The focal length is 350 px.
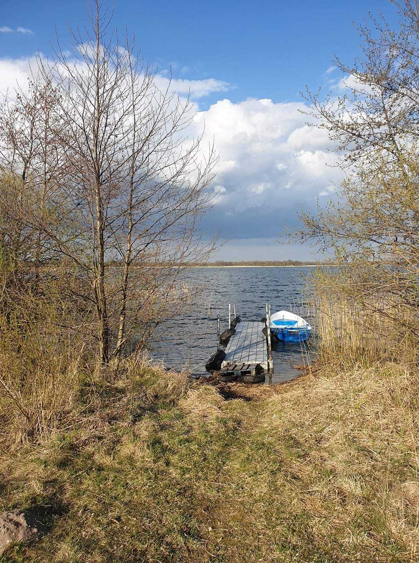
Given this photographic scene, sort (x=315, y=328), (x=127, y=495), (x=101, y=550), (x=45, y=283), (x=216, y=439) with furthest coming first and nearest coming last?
(x=315, y=328), (x=45, y=283), (x=216, y=439), (x=127, y=495), (x=101, y=550)

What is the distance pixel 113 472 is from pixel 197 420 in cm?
150

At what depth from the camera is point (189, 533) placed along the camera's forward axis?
2979 mm

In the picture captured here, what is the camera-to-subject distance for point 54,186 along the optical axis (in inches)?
250

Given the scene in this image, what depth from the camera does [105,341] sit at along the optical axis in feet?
19.5

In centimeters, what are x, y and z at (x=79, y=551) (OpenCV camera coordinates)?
(-102, 212, 274)

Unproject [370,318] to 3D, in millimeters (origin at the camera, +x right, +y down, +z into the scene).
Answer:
(2798, 648, 6066)

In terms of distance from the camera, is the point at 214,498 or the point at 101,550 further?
the point at 214,498

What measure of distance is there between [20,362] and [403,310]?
5.63 meters

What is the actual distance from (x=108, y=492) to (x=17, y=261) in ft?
12.5

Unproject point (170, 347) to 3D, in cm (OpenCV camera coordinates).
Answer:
(-184, 311, 1639)

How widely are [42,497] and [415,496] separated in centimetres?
345

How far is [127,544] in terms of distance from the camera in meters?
2.84

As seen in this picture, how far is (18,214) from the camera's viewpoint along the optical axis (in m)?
5.32

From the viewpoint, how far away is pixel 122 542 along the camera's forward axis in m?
2.86

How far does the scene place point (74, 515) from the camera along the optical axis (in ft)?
10.3

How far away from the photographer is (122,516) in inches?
124

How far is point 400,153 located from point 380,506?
15.9 ft

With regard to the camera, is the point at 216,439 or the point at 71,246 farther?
the point at 71,246

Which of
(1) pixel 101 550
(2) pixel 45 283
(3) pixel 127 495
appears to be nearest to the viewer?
(1) pixel 101 550

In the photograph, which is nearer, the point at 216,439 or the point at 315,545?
the point at 315,545

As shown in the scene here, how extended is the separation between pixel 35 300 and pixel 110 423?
190 centimetres

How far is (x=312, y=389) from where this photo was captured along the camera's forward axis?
20.1 ft
